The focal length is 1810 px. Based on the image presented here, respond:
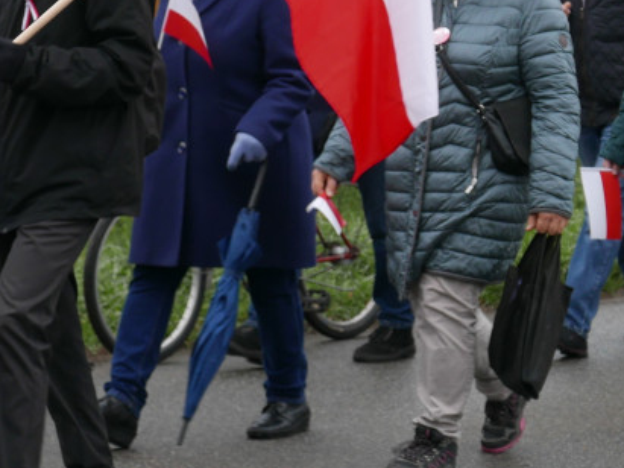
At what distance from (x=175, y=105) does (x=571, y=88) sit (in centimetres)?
133

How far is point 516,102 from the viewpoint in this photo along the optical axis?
18.6 feet

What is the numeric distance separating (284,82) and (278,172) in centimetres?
34

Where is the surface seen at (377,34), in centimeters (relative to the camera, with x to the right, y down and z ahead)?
(19, -57, 514)

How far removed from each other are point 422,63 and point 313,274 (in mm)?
3208

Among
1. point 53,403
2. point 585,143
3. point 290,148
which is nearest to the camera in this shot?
point 53,403

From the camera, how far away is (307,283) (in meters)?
8.12

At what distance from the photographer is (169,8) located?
239 inches

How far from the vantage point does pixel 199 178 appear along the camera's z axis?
19.8ft

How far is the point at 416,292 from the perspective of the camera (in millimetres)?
5787

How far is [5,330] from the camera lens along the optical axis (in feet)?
15.7

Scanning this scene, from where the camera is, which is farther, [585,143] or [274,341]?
[585,143]

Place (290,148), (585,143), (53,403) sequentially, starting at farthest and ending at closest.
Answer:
(585,143), (290,148), (53,403)

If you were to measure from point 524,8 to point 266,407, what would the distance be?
171 centimetres

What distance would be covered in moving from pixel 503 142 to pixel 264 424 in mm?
1379

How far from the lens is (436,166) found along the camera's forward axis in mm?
5733

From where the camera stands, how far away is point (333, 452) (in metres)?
6.12

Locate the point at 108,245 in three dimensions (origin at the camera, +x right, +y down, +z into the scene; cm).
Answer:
(-96, 6, 856)

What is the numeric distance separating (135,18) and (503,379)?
5.76 feet

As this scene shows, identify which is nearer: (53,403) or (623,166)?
(53,403)

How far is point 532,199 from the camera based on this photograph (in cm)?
561

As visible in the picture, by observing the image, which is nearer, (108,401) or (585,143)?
(108,401)

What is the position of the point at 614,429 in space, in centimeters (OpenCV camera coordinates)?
(105, 68, 648)
